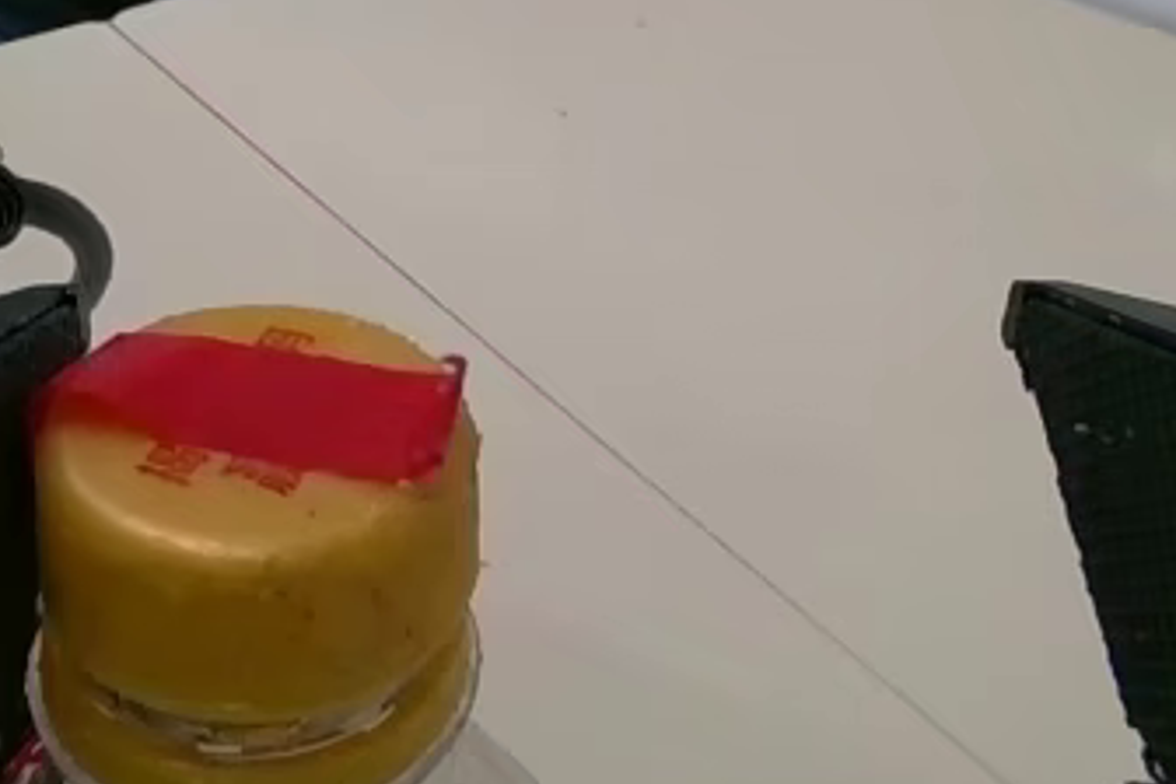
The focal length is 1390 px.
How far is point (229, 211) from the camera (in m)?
0.507
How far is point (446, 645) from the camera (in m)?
0.089
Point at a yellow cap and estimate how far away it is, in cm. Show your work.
Position in the image: (260, 635)
Endpoints: (47, 619), (467, 619)
Size in pixels = 467 - 47 = 420 px
True size ≈ 2.6 cm
Distance from the camera = focal length · true size / size in pixels = 1390 · 2.6 / 420 = 8.6 cm
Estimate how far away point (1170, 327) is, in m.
0.084
